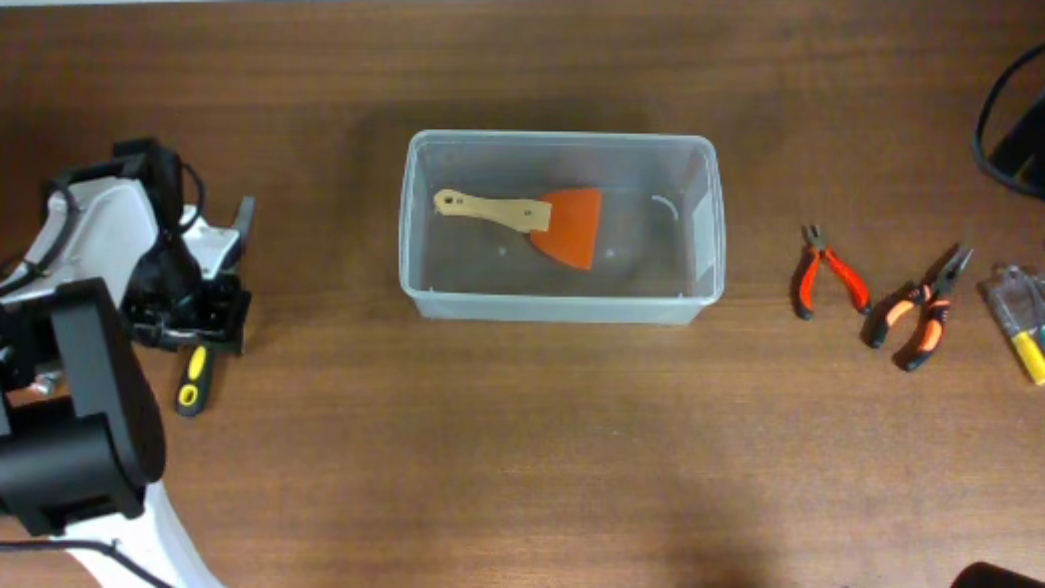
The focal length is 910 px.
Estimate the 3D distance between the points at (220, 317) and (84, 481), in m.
0.337
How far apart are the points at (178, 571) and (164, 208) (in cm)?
27.7
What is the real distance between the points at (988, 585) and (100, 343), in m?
0.486
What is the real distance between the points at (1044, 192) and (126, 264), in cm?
61.9
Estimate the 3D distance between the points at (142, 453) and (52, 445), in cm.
4.7
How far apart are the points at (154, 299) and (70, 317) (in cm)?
30.0
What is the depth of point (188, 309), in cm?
82.0
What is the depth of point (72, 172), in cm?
70.0
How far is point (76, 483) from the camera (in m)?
0.509
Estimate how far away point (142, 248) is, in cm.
66.6
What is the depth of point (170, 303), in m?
0.802
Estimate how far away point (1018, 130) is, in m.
0.618
